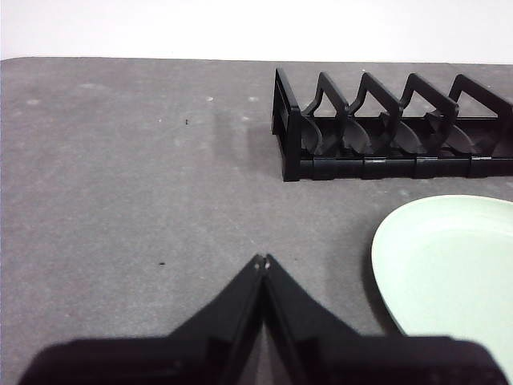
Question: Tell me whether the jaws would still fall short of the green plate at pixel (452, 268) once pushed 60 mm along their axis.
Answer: Yes

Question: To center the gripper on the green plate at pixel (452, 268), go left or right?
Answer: Right

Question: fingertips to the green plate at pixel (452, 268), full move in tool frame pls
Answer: Right by 143 mm, then down by 78 mm, then forward by 124 mm

